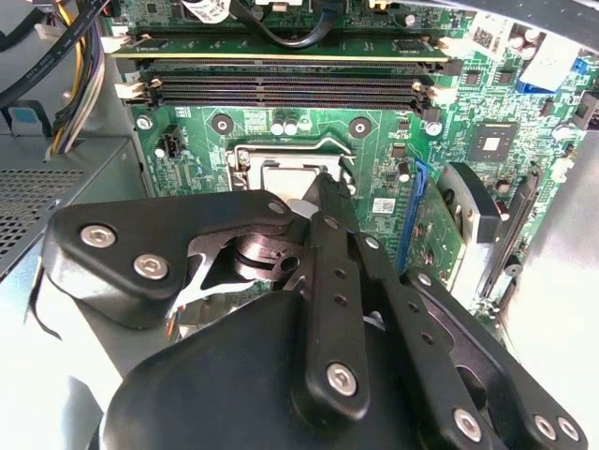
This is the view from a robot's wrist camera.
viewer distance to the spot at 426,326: 3.5 in
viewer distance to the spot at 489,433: 2.6 in
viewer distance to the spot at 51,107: 8.4 in
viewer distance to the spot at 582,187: 8.3 in
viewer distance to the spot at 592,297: 8.1 in
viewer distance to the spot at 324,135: 8.0 in
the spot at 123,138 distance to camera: 8.7 in
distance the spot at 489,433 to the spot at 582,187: 8.0 in
